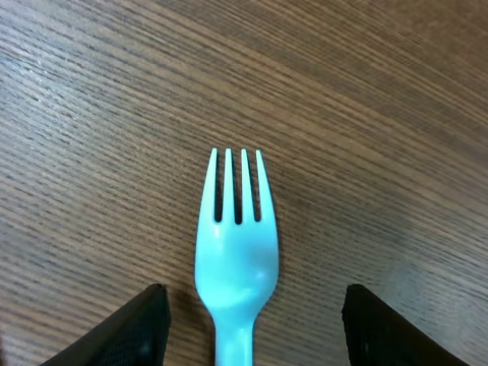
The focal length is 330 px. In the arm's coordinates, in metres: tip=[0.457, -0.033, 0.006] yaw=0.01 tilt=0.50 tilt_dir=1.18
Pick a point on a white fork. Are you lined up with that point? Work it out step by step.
White fork: pixel (237, 253)
Spot straight below the gripper: (249, 287)
Offset right in the picture: about -0.004 m
Offset up in the picture: about 0.011 m
Picture right, in the arm's axes = (cos(yaw), sin(yaw)) = (cos(0.01), sin(0.01)) = (1.000, 0.010)
Picture up, in the arm's axes = (-sin(yaw), cos(yaw)) = (-0.010, 1.000)
Move = offset right * picture right + offset up * picture up = -0.004 * (1.000, 0.010) + 0.011 * (-0.010, 1.000) = (-0.004, 0.011) m
Target = tip + move = (0.457, -0.033) + (-0.004, 0.011) = (0.453, -0.022) m
Distance to move = sqrt((-0.004)^2 + 0.011^2) = 0.012 m
Lined up (within 0.02 m)? 0.012 < 0.02, so yes
